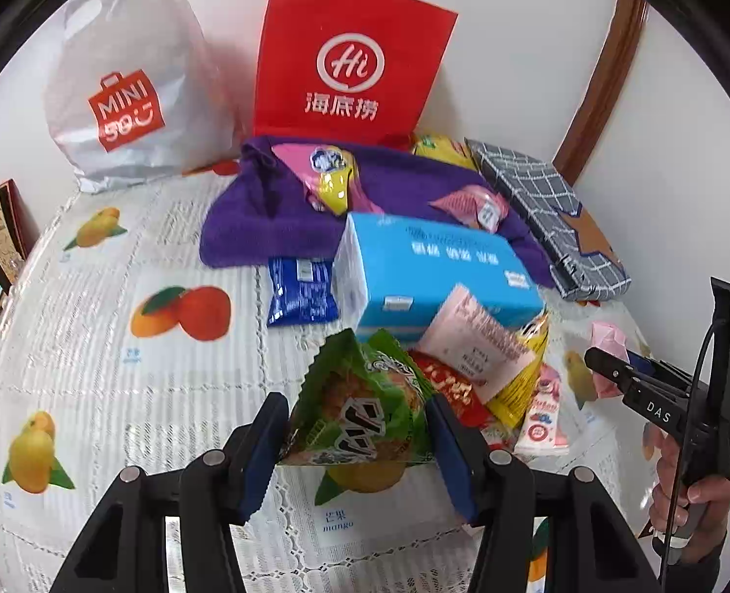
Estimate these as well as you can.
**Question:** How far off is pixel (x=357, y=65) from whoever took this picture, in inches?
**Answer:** Approximately 11.6 inches.

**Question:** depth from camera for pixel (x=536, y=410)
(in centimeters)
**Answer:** Somewhere near 18.2 centimeters.

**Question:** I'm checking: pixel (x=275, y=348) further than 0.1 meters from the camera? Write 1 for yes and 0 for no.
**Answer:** 1

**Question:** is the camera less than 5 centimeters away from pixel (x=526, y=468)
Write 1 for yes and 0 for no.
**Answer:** 0

